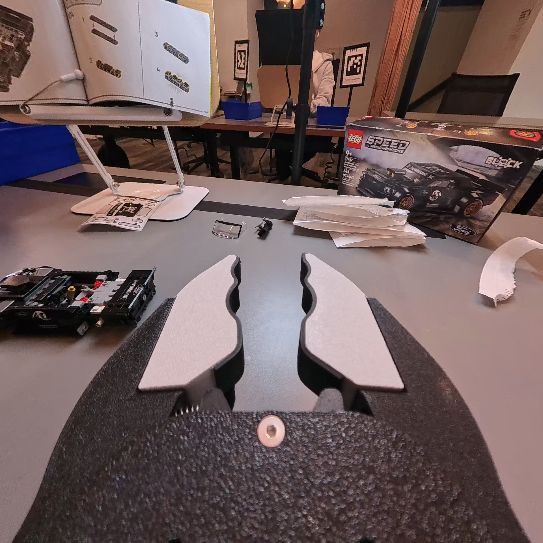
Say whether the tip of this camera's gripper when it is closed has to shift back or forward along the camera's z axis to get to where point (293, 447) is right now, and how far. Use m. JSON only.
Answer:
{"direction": "back", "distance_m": 0.097}

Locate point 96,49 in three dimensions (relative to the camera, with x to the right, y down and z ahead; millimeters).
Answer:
(-225, -285, 292)

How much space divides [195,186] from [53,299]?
1.254 feet

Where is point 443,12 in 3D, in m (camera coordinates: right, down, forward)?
(2.855, -4.288, 3.773)

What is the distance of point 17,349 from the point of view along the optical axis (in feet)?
0.680

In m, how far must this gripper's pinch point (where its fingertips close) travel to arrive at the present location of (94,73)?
0.380

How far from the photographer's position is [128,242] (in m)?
0.349

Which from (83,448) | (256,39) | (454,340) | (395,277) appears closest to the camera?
(83,448)

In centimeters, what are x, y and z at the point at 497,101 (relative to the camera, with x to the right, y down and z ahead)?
(173.8, -130.8, 175.2)

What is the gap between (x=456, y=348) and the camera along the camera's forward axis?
218 mm

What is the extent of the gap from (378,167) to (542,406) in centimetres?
37.2

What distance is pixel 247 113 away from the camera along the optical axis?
161.7 cm

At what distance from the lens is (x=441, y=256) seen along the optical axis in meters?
0.338

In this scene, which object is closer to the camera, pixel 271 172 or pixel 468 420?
pixel 468 420

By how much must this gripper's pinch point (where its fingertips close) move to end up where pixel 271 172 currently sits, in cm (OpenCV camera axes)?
(0.2, -127.6, 280.8)

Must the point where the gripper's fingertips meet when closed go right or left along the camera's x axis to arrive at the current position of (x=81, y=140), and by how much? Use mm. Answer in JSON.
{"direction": "left", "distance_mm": 327}

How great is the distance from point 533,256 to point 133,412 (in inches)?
20.59

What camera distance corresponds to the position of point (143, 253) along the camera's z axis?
32.8 centimetres

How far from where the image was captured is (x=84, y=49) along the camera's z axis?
29.6cm

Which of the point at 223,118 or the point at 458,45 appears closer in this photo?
the point at 223,118

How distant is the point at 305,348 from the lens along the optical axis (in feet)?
0.238

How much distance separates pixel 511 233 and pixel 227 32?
4.835 metres

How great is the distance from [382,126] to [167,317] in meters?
0.446

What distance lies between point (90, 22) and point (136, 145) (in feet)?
15.288

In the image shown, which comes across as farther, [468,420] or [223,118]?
[223,118]

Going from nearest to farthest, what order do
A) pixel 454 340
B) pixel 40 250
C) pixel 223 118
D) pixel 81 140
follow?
pixel 454 340 → pixel 40 250 → pixel 81 140 → pixel 223 118

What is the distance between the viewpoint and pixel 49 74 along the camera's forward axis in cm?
30.3
